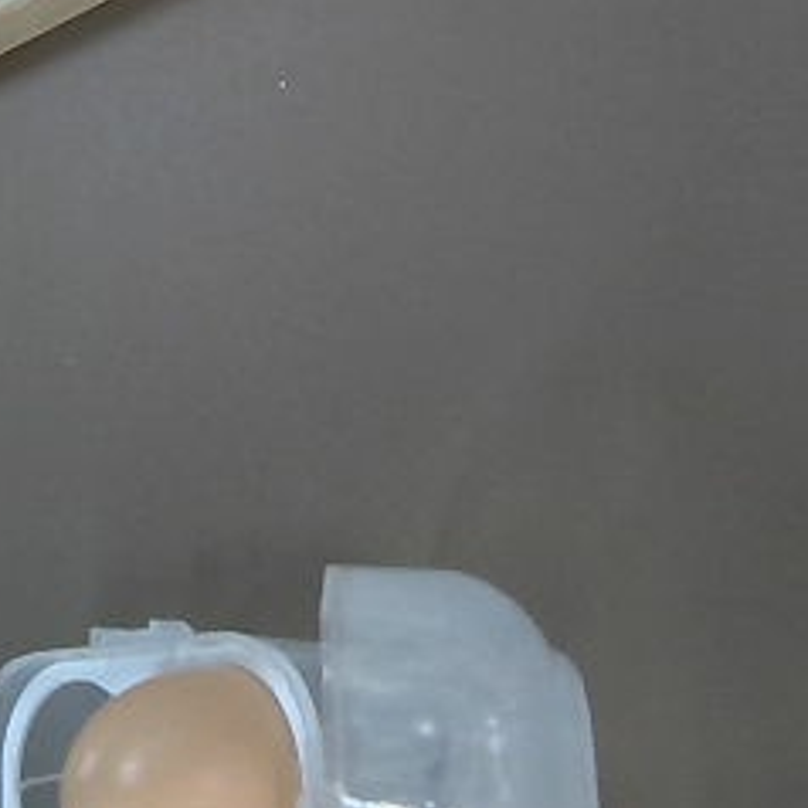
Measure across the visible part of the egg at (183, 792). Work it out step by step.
Real size ≈ 3.7 cm
Edge pixels: (62, 792), (297, 792)
Size in the image = 297 - 62 = 235 px
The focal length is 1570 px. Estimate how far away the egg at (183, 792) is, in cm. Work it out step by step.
Depth = focal length * real size / size in the image = 1570 * 3.7 / 235 = 24.7 cm
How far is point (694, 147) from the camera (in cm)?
27.3
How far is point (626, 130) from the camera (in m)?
0.285
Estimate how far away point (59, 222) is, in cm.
41.2
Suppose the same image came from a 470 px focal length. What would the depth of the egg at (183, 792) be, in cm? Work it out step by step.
Depth = focal length * real size / size in the image = 470 * 3.7 / 235 = 7.4 cm
